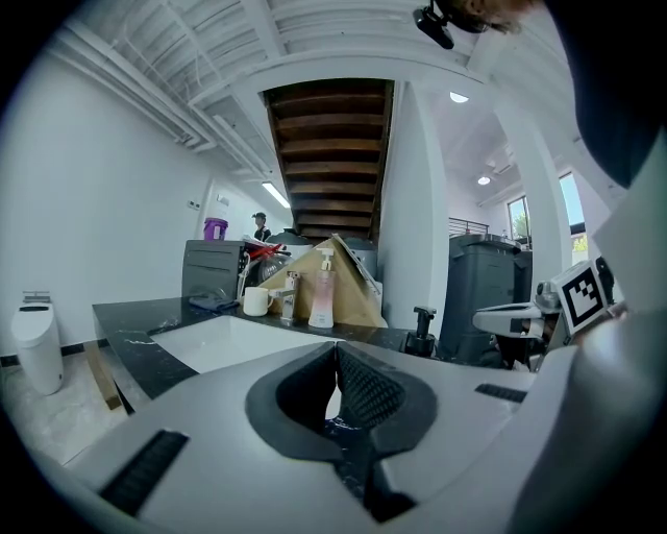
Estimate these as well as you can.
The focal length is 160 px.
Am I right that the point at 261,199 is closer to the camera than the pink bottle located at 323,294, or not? no
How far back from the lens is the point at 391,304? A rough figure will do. about 1.5 meters
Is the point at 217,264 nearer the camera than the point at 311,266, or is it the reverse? the point at 311,266
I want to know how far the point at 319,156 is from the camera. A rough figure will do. about 1.6 meters
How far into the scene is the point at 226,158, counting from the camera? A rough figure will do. about 2.0 meters
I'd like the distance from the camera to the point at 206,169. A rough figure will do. about 1.8 meters
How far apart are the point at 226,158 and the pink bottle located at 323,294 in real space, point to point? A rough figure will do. about 3.0 meters
